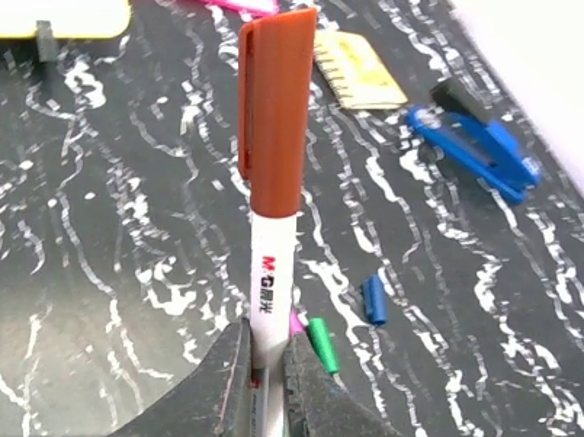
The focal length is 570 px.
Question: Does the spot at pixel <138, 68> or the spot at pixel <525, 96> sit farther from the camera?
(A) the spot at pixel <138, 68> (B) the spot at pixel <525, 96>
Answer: B

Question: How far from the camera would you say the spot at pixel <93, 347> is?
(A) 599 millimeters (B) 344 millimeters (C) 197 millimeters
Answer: B

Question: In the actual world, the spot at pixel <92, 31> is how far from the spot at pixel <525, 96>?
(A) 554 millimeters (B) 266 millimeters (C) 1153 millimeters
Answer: A

